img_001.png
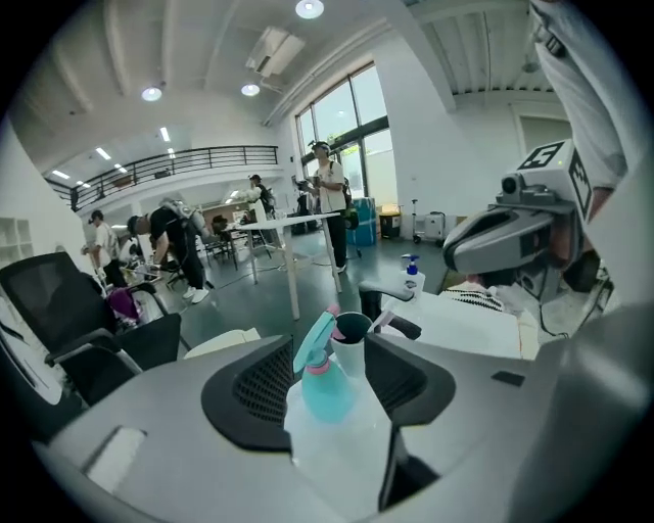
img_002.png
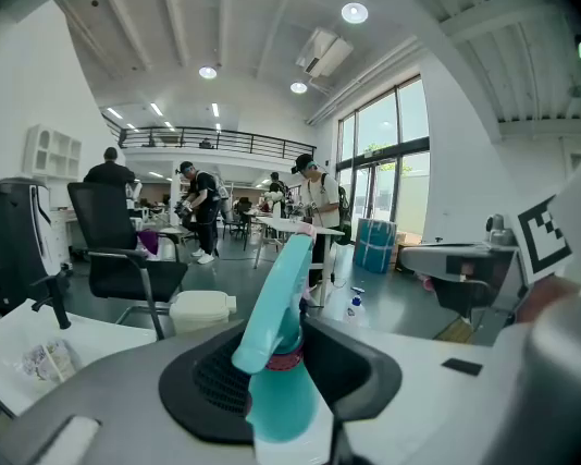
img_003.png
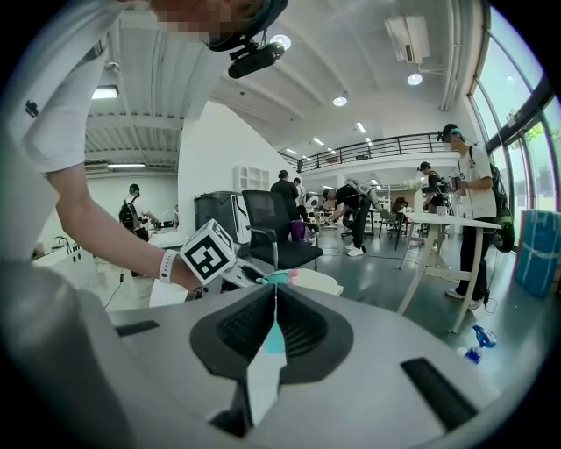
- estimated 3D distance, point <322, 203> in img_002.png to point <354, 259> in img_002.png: 6.2 feet.
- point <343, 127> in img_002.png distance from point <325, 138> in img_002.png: 2.3 feet.
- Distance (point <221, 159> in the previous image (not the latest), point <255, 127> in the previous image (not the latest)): 5.7 feet.
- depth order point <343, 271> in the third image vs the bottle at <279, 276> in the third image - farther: Point <343, 271> in the third image.
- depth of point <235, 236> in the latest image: 6.1 feet.
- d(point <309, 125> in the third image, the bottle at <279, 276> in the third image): 26.2 feet.
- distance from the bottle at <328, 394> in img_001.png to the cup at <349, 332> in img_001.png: 0.4 feet.
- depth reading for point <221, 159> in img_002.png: 16.4 feet.
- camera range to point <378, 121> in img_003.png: 13.9 feet.
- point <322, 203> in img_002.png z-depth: 5.6 feet.
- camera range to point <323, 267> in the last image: 5.4 feet.
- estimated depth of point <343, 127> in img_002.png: 16.8 feet.
